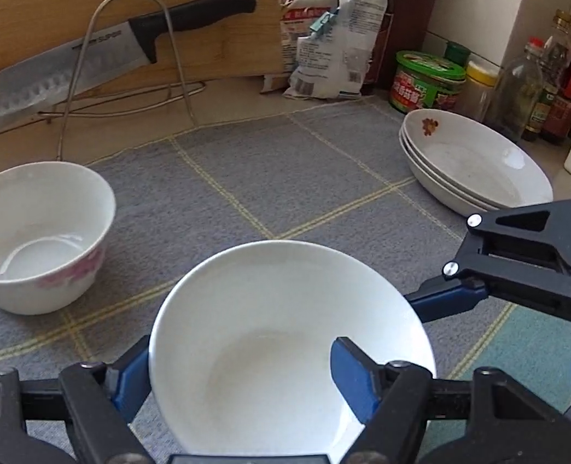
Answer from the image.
Question: camera to the surface at x=269, y=85 longer than camera to the surface at x=515, y=328? Reply YES or NO.
Answer: YES.

Question: So which is further, the surface at x=298, y=265 or the surface at x=179, y=155?
Answer: surface at x=179, y=155

Question: distance camera the surface at x=157, y=423
Report lengths in cm. Number only.
Answer: 18.1

Question: Find the distance between the surface at x=157, y=423 and the surface at x=179, y=155. Report lengths in cm. Number only.
Answer: 24.9

Question: Of the surface at x=504, y=189 and the surface at x=321, y=277, which lies nearer to the camera?
Answer: surface at x=321, y=277

